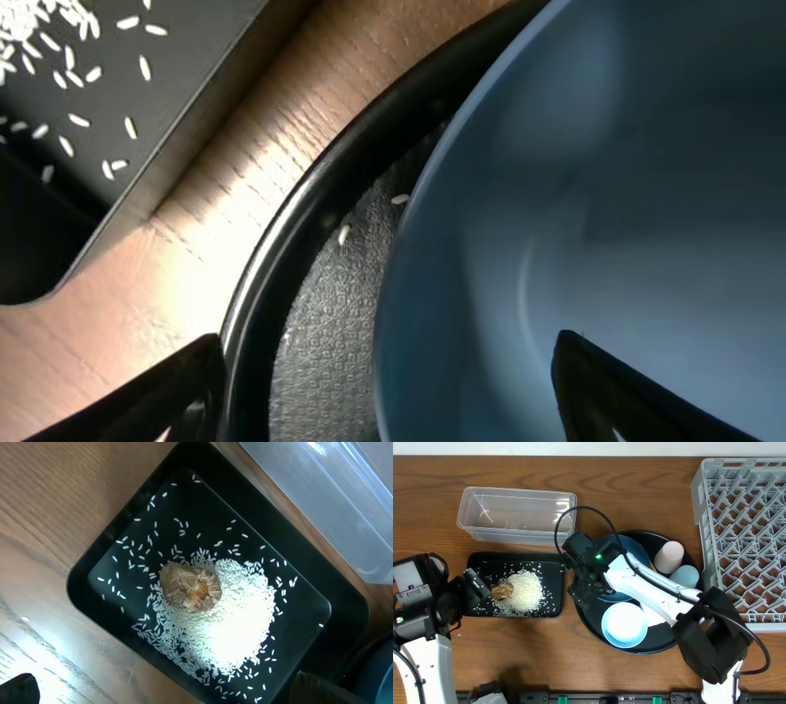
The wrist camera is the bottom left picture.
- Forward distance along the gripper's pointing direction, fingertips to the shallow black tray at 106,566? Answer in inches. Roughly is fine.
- 7 inches.
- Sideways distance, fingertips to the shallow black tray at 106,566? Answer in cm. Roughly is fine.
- Left: 6 centimeters.
